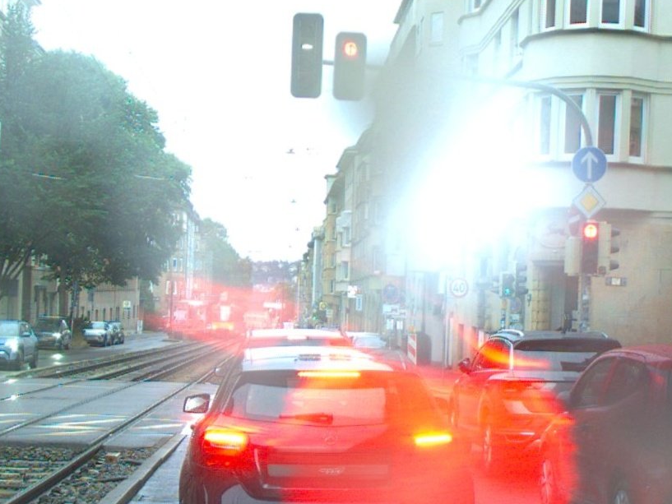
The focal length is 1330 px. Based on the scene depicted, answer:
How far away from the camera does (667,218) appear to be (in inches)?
1367

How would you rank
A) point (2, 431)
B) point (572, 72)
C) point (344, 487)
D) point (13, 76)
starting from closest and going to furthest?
point (344, 487) < point (2, 431) < point (572, 72) < point (13, 76)

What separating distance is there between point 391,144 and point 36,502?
62.6m

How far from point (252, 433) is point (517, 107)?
3332cm

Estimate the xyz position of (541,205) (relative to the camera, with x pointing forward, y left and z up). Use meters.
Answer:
(34.81, -5.37, 1.14)

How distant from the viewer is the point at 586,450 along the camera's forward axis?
10.4 metres

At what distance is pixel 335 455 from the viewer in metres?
7.51

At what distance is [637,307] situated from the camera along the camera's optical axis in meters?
34.6

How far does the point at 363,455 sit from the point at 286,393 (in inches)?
21.8

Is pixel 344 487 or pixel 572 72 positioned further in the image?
pixel 572 72

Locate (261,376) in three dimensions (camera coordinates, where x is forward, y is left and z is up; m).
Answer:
(7.65, 0.43, -0.69)

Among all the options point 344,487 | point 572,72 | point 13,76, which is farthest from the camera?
point 13,76

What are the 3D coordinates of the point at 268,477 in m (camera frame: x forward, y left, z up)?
(7.50, 0.39, -1.22)

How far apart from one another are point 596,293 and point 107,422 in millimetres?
17521

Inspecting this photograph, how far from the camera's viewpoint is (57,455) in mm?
16301

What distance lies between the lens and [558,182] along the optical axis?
34.5m

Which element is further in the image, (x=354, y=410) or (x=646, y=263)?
(x=646, y=263)

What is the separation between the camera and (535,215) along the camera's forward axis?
3660cm

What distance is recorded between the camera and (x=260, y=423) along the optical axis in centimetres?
754

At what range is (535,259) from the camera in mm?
35590

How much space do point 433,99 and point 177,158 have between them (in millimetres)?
25970

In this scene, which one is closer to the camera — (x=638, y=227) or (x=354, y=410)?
(x=354, y=410)

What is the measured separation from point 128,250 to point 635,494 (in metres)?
69.8
